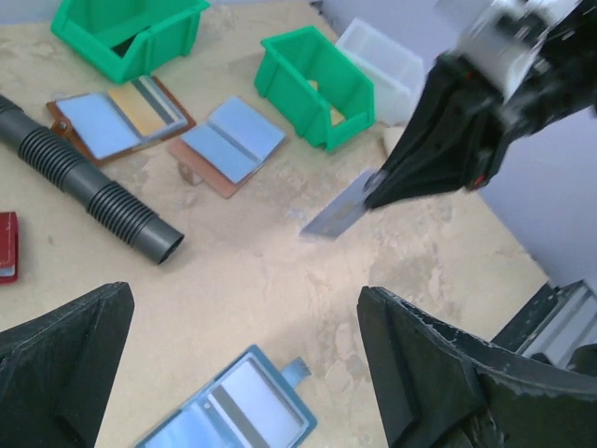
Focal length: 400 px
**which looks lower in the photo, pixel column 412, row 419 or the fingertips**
In the photo, pixel column 412, row 419 appears lower than the fingertips.

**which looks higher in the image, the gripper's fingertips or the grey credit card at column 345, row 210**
The grey credit card at column 345, row 210 is higher in the image.

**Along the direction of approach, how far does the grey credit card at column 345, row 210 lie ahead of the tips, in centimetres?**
Estimated 16.5 centimetres.

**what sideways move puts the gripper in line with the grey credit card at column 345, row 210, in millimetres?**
Looks like 78 millimetres to the right.

